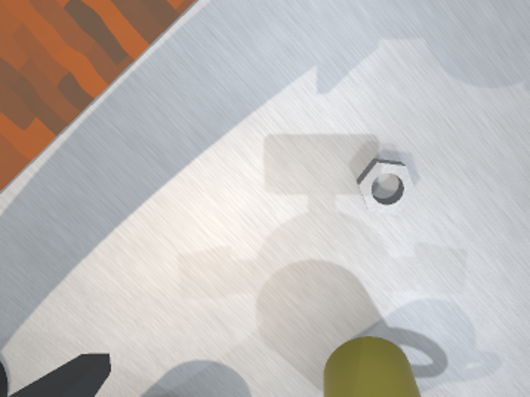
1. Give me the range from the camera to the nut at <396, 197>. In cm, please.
26.4 cm
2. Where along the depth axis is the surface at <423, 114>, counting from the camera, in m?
0.257 m
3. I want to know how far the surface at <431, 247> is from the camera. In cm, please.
27.8 cm
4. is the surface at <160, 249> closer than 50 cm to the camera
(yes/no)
Yes
